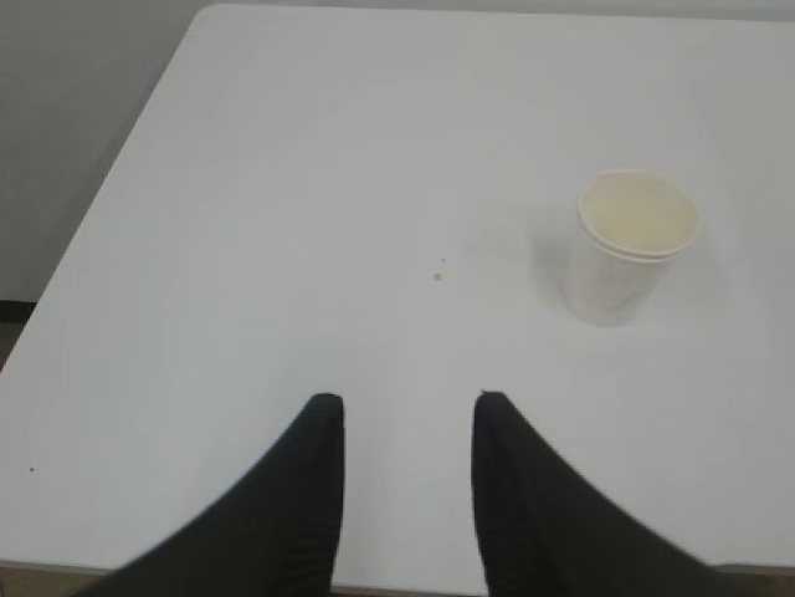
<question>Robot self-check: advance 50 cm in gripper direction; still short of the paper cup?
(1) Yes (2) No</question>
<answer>2</answer>
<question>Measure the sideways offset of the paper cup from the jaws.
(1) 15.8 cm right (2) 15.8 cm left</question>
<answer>1</answer>
